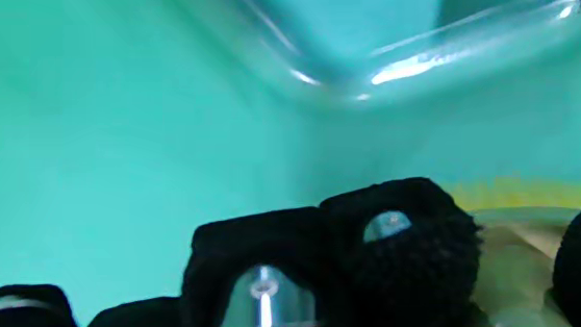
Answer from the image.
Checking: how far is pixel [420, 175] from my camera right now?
That's 24.3 cm.

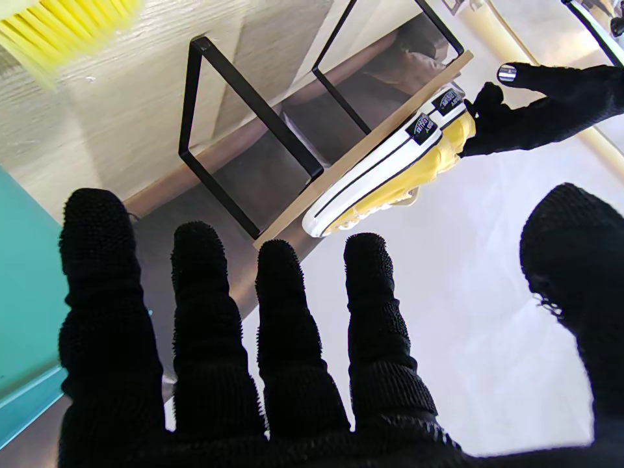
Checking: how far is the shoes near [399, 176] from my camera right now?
That's 35.1 cm.

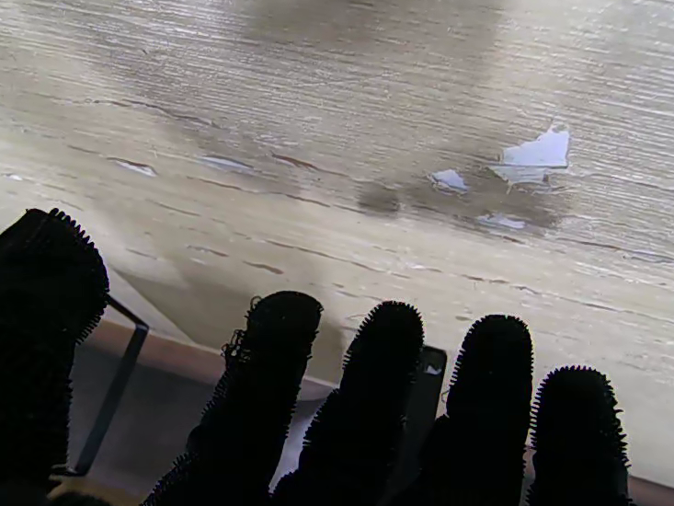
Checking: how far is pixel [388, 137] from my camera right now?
That's 12.7 cm.

